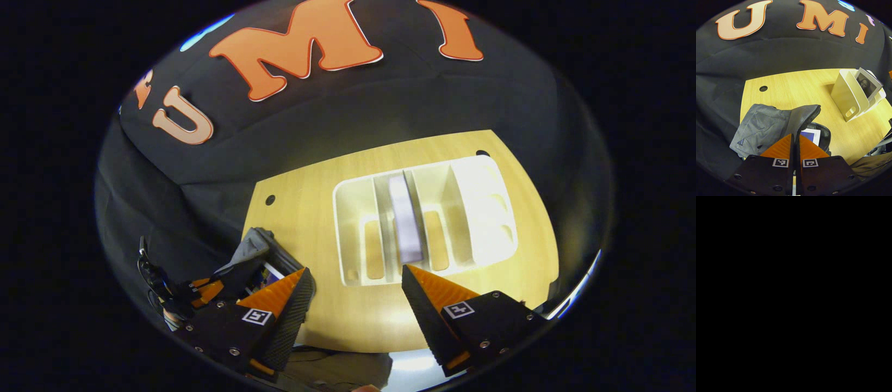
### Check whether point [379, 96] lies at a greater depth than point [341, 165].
nope

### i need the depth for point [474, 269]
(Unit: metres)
0.311m

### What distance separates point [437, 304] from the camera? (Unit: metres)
0.075m

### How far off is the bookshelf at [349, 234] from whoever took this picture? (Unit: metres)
0.392m

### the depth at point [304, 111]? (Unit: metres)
0.433m

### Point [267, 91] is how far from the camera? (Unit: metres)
0.334m

